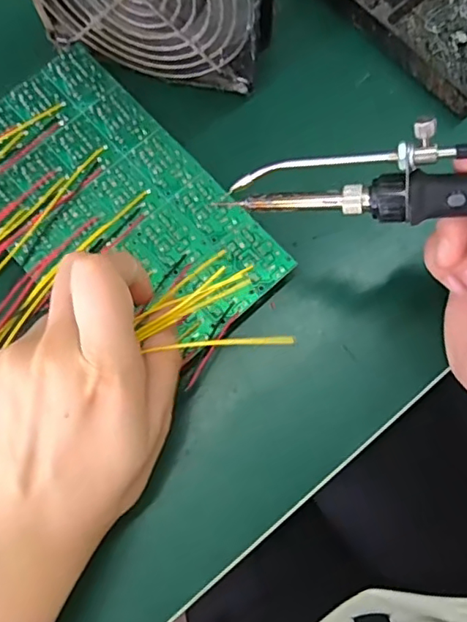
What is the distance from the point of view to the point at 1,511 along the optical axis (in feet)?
0.678

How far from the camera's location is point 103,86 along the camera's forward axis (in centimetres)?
30.5

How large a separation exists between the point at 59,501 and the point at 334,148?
0.239 metres

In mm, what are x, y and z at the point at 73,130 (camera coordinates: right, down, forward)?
(-85, -95, 298)

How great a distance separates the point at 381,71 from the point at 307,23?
5.2 centimetres

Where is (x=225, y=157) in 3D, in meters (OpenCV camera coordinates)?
(-0.005, -0.088, 0.323)

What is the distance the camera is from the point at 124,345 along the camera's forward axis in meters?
0.205

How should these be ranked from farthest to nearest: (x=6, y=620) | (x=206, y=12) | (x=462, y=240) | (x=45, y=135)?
(x=45, y=135)
(x=206, y=12)
(x=462, y=240)
(x=6, y=620)

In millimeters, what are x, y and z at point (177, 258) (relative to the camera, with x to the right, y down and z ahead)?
(-28, -26, 279)

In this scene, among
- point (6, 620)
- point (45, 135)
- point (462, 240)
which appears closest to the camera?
point (6, 620)

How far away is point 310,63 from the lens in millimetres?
325

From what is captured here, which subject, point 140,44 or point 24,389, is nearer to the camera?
point 24,389

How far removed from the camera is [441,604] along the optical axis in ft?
1.166

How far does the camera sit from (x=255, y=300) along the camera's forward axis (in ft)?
0.896

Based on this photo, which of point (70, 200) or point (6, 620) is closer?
point (6, 620)

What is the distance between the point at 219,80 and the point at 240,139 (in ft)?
0.111

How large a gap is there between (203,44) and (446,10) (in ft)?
0.492

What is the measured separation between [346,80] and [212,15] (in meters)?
0.092

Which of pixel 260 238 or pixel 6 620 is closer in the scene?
pixel 6 620

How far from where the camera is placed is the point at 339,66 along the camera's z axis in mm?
323

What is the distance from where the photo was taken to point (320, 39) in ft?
1.073

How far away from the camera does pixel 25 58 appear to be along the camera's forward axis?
36.6 centimetres

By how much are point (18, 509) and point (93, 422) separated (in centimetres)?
4.4
